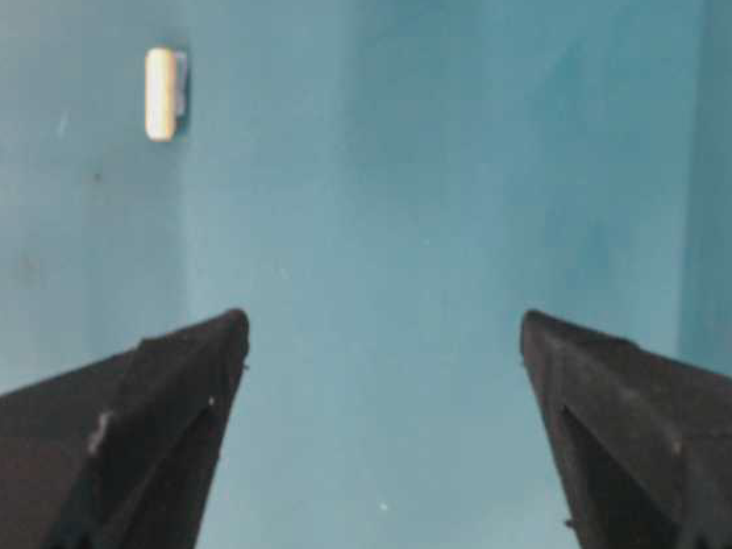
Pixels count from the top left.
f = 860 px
- Tell me the distance from the camera to the rod at (161, 95).
- 23.3 cm from the camera.
- Give the depth of the surface at (273, 260) relative to the camera.
- Approximately 24.5 cm.
- From the camera, how far is the surface at (52, 130)?
- The camera is 24.3 cm from the surface at (52, 130).
- Does the surface at (515, 83) sit beyond the 40 cm mark from the camera?
- no
- How far apart are the rod at (161, 95) and the surface at (52, 130) in real space, point to point?
- roughly 3.6 cm
- Find the distance between the surface at (636, 169) and the surface at (165, 208).
- The distance is about 13.4 cm.
